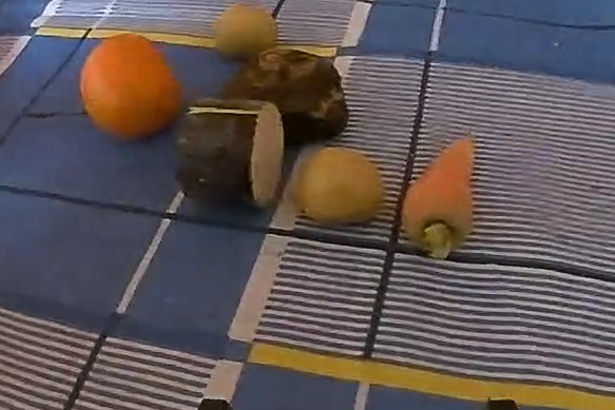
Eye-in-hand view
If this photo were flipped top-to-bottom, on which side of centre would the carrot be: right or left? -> right
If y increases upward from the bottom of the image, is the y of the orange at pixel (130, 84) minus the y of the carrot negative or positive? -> positive
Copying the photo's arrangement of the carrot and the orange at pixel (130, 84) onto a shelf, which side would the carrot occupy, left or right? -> right
